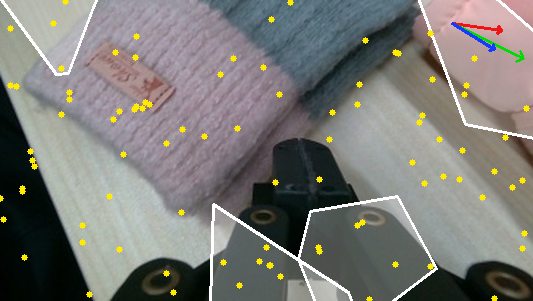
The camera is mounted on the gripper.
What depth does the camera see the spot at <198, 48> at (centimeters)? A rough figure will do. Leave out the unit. 10
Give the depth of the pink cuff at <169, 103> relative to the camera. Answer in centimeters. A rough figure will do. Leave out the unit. 9
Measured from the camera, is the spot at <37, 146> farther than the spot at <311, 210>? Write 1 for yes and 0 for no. 1
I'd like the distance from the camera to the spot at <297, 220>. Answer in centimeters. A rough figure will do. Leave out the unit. 7
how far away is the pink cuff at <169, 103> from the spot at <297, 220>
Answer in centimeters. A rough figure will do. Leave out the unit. 5
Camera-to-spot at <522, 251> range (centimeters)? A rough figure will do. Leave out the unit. 10
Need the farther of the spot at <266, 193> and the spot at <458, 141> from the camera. spot at <458, 141>
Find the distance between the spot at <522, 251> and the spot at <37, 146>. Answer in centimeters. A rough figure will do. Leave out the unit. 19
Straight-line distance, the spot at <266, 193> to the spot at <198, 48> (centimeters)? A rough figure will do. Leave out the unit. 5
